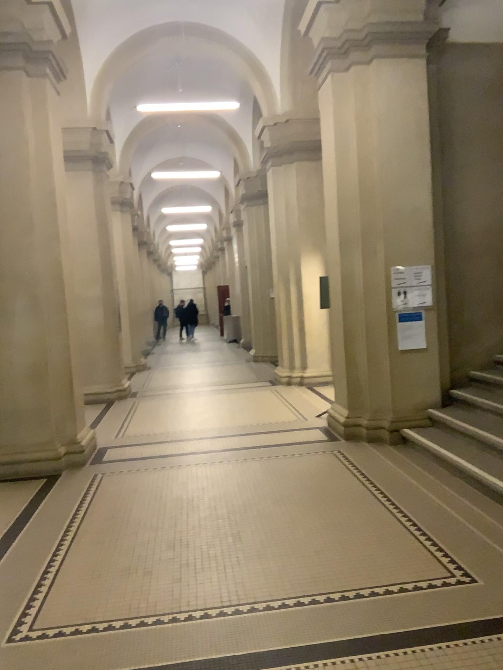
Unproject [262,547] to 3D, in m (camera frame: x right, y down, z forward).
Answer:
(0.07, 1.39, 3.54)

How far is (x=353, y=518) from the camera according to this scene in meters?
3.90

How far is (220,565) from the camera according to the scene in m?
3.32

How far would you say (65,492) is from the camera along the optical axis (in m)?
4.78

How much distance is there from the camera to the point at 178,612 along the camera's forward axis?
9.34 ft

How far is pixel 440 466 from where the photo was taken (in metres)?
4.80

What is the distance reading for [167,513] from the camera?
4207 mm

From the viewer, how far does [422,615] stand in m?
2.70

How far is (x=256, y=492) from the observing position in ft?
14.9

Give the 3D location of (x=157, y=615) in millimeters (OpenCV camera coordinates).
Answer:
(-472, 1457, 2836)

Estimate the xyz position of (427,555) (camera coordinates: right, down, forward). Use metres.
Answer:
(1.04, 1.34, 3.30)

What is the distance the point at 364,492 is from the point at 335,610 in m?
1.69

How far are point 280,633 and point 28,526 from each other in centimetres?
227

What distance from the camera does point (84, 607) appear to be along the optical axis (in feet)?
9.69
